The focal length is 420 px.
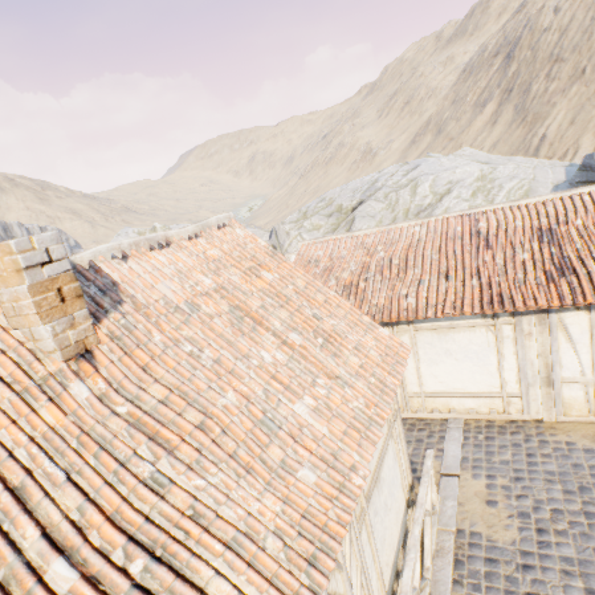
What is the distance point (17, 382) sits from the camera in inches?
141

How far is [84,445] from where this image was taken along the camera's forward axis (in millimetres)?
3435

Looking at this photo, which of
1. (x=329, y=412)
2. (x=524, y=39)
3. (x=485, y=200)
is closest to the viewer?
(x=329, y=412)

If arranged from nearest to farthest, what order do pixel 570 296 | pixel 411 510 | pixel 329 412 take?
pixel 329 412, pixel 411 510, pixel 570 296

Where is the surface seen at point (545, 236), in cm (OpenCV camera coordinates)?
(550, -133, 978)

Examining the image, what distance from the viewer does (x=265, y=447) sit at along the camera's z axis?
4.40 metres

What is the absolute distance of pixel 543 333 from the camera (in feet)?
30.0

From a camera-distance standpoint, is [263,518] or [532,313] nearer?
[263,518]

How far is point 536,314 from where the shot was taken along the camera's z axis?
29.8 feet

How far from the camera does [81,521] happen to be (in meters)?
3.02

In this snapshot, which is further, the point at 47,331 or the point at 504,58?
the point at 504,58

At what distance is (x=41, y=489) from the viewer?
3.01 m

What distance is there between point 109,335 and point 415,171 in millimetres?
23355

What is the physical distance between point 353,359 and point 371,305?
354cm

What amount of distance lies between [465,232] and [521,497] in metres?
6.21

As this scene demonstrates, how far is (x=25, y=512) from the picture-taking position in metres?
2.83

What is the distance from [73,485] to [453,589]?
5972mm

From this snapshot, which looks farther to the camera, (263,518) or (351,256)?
(351,256)

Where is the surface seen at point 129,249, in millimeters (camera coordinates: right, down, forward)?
(-2356, -652, 5832)

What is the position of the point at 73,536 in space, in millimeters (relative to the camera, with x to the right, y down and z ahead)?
(-1596, 1699, 2882)

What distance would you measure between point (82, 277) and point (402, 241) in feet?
29.0

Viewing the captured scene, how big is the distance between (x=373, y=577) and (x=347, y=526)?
121 centimetres

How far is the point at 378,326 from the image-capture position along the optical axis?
7.84 metres
